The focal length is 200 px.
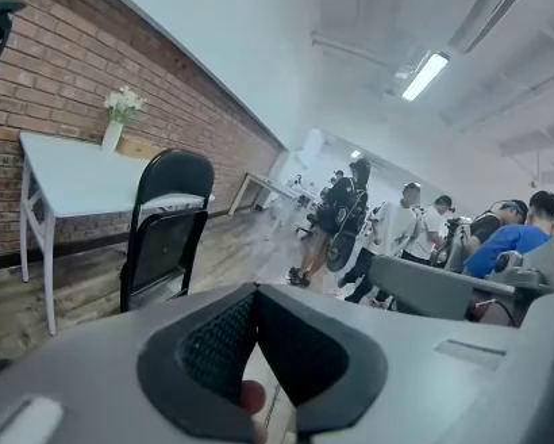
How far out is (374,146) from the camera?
3634mm

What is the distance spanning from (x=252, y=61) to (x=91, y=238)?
70.20 inches

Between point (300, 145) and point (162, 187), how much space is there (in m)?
4.191

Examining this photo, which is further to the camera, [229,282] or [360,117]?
[360,117]

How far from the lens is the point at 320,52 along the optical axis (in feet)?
8.046

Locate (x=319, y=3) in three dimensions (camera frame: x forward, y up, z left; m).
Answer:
(1.565, 2.511, -0.585)

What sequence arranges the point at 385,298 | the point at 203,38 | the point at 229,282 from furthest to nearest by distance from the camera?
the point at 385,298, the point at 229,282, the point at 203,38

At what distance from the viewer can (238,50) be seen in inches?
43.61

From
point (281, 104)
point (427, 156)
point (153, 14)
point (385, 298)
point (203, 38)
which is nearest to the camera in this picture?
point (153, 14)

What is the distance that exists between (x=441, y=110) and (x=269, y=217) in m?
4.055

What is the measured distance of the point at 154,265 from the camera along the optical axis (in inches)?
30.85

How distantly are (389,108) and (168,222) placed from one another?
4333 mm

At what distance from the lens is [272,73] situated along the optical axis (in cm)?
168.1

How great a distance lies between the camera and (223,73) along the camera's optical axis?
3.744 ft

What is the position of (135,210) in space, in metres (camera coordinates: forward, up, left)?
(0.570, 0.023, 0.452)

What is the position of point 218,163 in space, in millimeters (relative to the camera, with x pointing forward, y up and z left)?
(2054, 622, 628)

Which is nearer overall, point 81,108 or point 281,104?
point 81,108

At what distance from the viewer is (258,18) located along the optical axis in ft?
3.391

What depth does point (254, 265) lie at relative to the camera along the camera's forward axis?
221.2cm

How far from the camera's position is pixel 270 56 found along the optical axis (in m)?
1.477

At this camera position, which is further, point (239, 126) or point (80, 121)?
point (239, 126)

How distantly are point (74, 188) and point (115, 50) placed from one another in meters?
0.713

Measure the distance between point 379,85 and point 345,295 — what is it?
11.506 feet
